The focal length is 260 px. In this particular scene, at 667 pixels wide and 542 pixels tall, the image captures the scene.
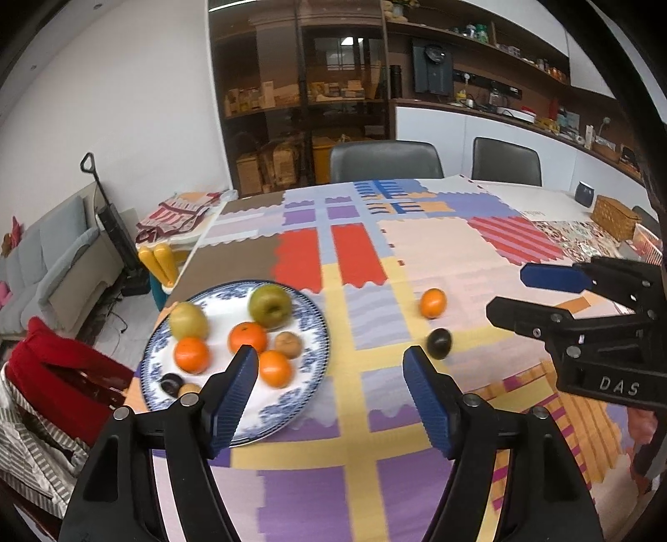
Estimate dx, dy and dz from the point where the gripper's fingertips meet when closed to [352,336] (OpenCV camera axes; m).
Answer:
(0.024, 0.021, 0.136)

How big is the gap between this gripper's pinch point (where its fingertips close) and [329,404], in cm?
10.5

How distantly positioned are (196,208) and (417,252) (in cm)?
127.6

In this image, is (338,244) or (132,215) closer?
(338,244)

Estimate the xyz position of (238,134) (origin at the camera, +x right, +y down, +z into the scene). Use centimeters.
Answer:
(-47.8, -77.6, 110.9)

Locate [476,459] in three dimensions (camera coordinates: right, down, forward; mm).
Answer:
(38, 46, 47)

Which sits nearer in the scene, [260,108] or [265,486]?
[265,486]

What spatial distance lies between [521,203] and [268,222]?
2.196ft

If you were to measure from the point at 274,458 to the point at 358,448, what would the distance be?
6.8 cm

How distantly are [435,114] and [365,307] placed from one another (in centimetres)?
116.6

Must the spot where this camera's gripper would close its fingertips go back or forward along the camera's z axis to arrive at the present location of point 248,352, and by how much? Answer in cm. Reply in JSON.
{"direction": "back", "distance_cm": 2.6}

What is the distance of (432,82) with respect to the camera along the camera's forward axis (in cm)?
110.5

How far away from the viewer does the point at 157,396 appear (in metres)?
0.20

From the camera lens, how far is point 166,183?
53.89 inches

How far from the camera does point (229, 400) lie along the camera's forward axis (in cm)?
7.9

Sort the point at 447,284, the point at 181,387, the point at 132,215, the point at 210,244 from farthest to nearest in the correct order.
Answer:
the point at 132,215 → the point at 210,244 → the point at 447,284 → the point at 181,387

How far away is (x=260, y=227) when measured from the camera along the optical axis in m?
0.49

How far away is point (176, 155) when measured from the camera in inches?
50.04

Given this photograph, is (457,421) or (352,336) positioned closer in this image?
(457,421)

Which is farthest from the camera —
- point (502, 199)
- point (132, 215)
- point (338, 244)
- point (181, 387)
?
point (132, 215)

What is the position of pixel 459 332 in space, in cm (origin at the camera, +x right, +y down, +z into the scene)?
(14.3, 5.4, 25.5)

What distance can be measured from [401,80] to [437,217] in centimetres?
130.2

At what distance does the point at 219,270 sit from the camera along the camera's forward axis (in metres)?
0.38

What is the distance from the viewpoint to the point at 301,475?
0.519 ft

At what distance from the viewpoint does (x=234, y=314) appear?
0.30m

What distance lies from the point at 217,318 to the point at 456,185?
69.3 centimetres

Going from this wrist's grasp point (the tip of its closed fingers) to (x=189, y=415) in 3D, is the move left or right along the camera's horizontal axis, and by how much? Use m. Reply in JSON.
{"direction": "left", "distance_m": 0.044}
